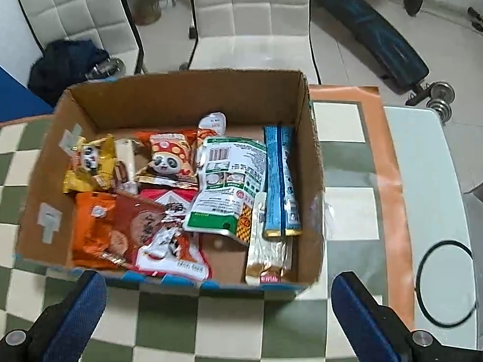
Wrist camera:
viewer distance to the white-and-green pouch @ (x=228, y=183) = 36 centimetres
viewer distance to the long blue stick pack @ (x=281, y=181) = 36 centimetres
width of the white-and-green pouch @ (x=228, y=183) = 7 centimetres
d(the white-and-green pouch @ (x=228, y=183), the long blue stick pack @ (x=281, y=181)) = 6 centimetres
